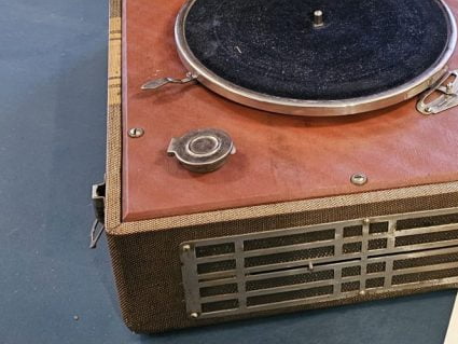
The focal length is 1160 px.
Does the metal latch @ <98, 214> or the turntable platter sit farther from the camera?
Answer:
The turntable platter
